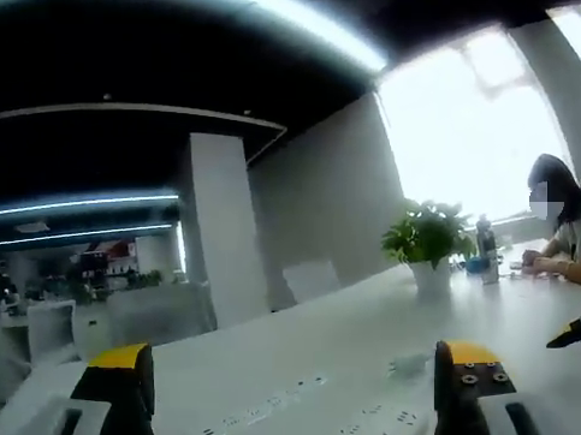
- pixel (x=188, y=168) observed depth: 261.7 cm
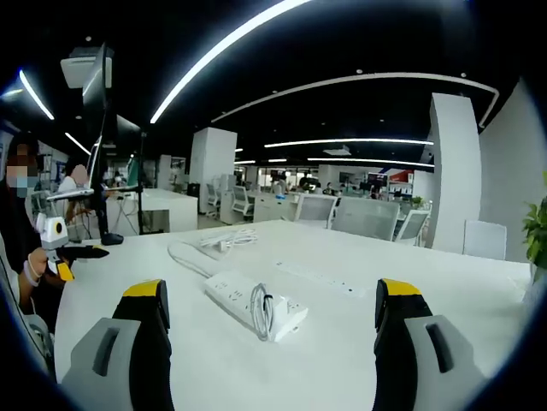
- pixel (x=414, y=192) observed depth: 353.2 cm
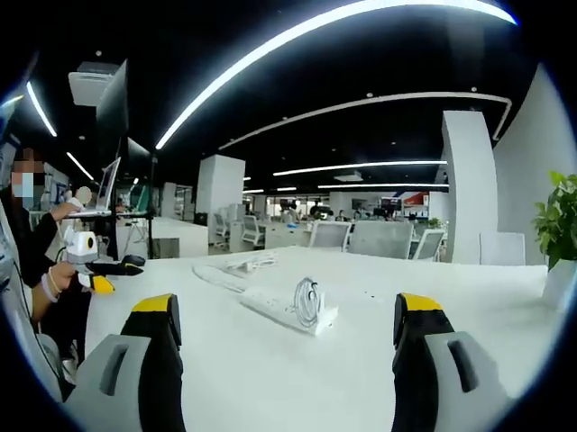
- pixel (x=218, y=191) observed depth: 443.8 cm
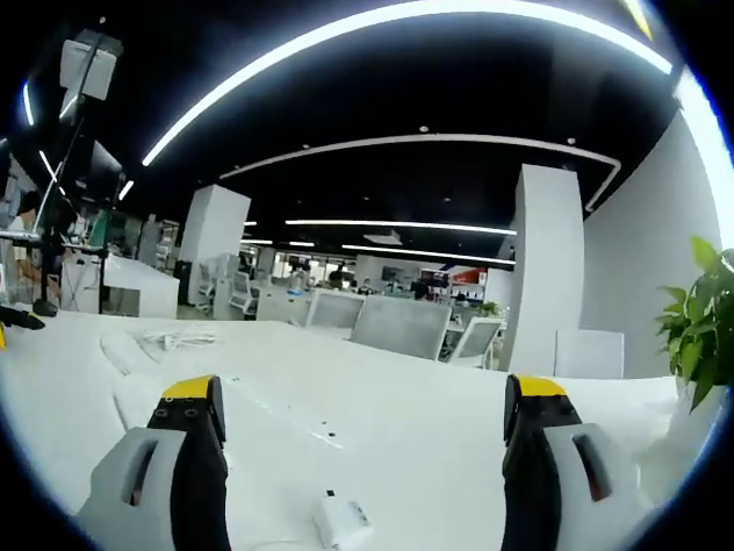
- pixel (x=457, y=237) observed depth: 427.5 cm
